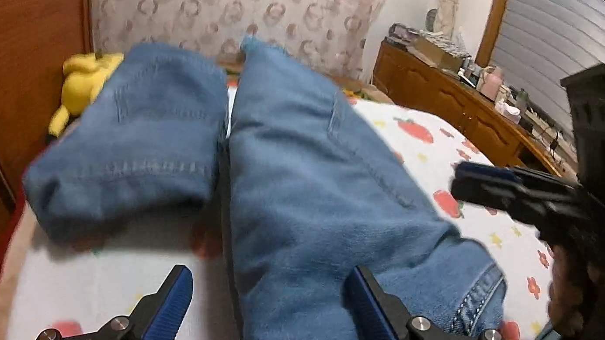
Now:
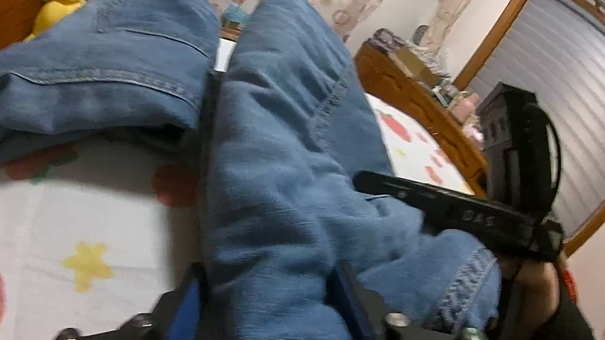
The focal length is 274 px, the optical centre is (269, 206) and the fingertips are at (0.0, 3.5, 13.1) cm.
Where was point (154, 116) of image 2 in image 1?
[176, 198]
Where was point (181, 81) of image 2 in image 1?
[194, 159]
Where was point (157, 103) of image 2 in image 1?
[176, 186]
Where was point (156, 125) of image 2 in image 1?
[180, 202]
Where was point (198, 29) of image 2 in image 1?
[203, 96]
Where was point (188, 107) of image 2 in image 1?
[201, 183]
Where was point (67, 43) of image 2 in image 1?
[95, 142]
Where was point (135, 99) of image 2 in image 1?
[159, 187]
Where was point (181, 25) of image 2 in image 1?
[188, 96]
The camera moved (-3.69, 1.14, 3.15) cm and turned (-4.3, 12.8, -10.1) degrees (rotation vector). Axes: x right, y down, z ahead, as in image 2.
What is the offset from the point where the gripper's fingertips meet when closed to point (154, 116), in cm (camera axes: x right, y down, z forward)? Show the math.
In image 1: (176, 198)
Lens distortion: too large to triangulate
Depth ≈ 12.6 cm
Right of the camera ≈ -5.9 cm
Down from the camera ≈ -4.6 cm
Offset = (right, down, depth) - fingertips = (-5.9, -4.6, 12.6) - (0.0, 3.5, 13.1) = (-5.9, -8.1, -0.5) cm
Would the fingertips close on that exact spot? no
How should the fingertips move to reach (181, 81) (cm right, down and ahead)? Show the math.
In image 1: (194, 159)
Lens distortion: too large to triangulate
Depth ≈ 14.5 cm
Right of the camera ≈ -5.2 cm
Down from the camera ≈ -7.5 cm
Offset = (right, down, depth) - fingertips = (-5.2, -7.5, 14.5) - (0.0, 3.5, 13.1) = (-5.2, -11.0, 1.4) cm
Would the fingertips close on that exact spot? no
